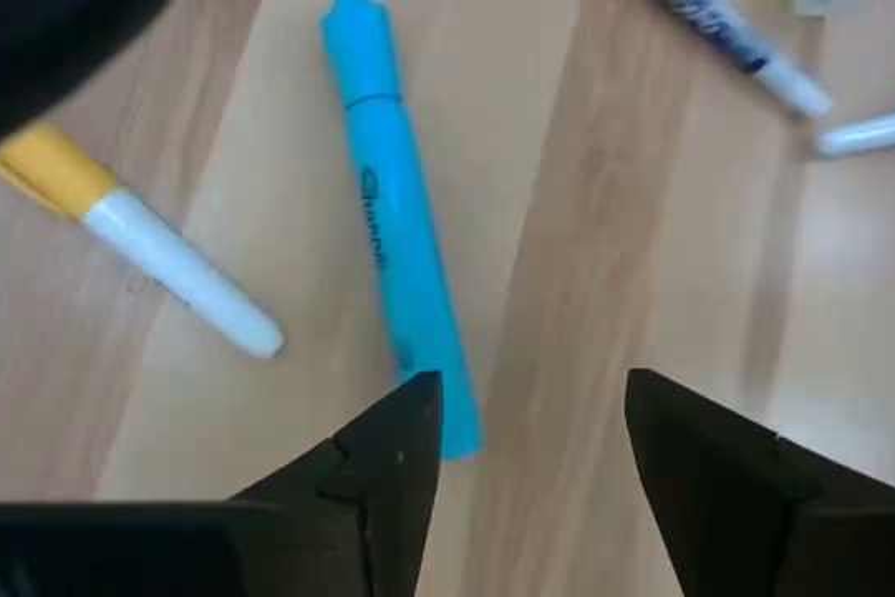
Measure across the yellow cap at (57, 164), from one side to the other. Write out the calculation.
Actual size ≈ 1.6 cm
Edges: (31, 198), (74, 145)
Apparent size = √((74 - 31)² + (198 - 145)²) = 68 px
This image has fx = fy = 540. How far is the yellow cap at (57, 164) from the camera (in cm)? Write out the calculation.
Distance = focal length · actual size / apparent size = 540 · 1.6 / 68 = 12.7 cm
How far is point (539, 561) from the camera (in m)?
0.16
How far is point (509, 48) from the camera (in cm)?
16.3
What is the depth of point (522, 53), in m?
0.17
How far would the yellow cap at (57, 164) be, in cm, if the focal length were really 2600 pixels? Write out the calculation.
Distance = focal length · actual size / apparent size = 2600 · 1.6 / 68 = 61.2 cm
